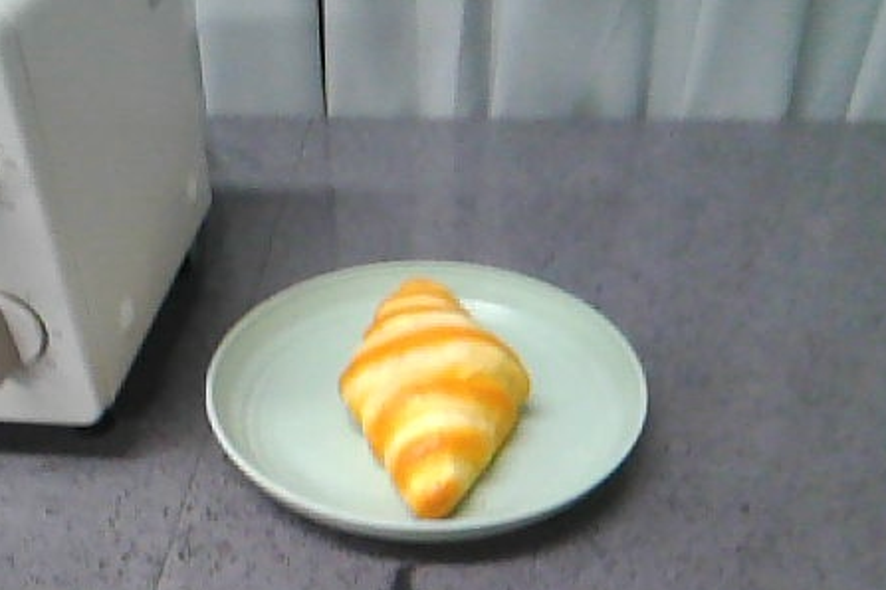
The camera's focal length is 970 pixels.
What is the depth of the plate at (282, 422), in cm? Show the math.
Real span ≈ 19.2 cm
Edges: (207, 401), (645, 401)
Span in pixels = 645 − 207 = 438 px
Distance from the camera = focal length × real span / span in pixels = 970 × 19.2 / 438 = 42.5 cm
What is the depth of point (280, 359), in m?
0.483
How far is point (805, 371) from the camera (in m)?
0.482
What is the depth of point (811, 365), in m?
0.486
